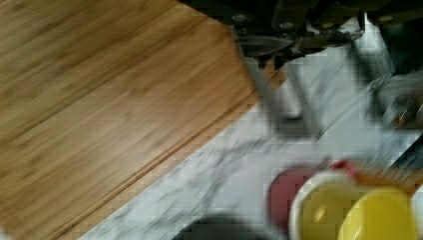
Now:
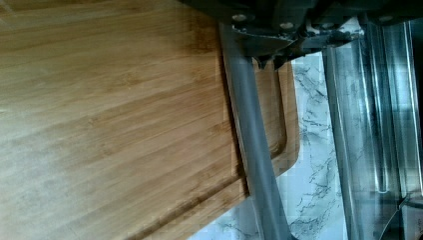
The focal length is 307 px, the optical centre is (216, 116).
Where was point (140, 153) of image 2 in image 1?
[205, 92]
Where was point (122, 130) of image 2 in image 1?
[196, 85]
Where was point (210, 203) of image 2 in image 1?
[241, 107]
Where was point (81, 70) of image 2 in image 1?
[176, 67]
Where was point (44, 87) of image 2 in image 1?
[167, 76]
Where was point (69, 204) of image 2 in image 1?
[186, 113]
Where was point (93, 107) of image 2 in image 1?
[184, 79]
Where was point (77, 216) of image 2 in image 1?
[189, 117]
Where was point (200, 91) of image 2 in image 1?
[223, 61]
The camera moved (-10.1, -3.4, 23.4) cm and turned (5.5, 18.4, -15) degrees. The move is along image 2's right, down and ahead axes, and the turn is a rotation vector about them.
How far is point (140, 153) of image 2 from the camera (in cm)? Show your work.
Same point in image 1: (205, 92)
Lens distortion: small
Corrected for the turn = (205, 92) rotated by (-5.5, -18.4, 15) degrees = (106, 105)
Shift in y = 105 - 153 = -48 px
Pixels from centre = 105 - 116 = -11 px
Depth = (focal length × move down - pixels from centre × move ahead) / shift = (307 × (-3.4) - (-11) × 23.4) / (-48) = (-1043.8 - (-257.4)) / (-48) = -786.4 / (-48) = 16.4 cm
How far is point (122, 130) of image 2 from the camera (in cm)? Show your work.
Same point in image 1: (196, 85)
Lens distortion: small
Corrected for the turn = (196, 85) rotated by (-5.5, -18.4, 15) degrees = (98, 95)
Shift in y = 95 - 130 = -35 px
Pixels from centre = 95 - 116 = -21 px
Depth = (focal length × move down - pixels from centre × move ahead) / shift = (307 × (-3.4) - (-21) × 23.4) / (-35) = (-1043.8 - (-491.4)) / (-35) = -552.4 / (-35) = 15.8 cm
